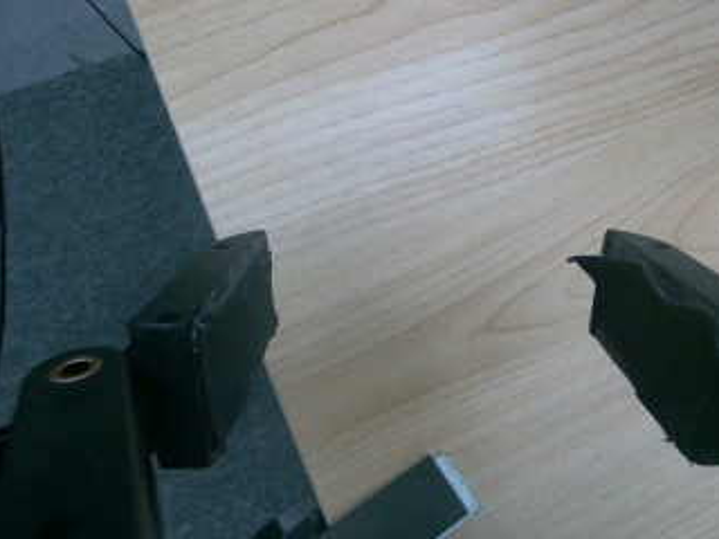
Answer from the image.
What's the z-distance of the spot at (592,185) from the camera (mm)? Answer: 172 millimeters.
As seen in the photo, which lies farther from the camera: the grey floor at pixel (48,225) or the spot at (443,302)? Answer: The grey floor at pixel (48,225).
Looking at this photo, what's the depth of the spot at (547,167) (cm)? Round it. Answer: 17 centimeters.
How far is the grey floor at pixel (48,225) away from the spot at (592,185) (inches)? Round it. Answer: 38 inches.
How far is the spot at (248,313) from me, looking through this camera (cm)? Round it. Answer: 10 centimeters.
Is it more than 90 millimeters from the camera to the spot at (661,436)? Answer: Yes.
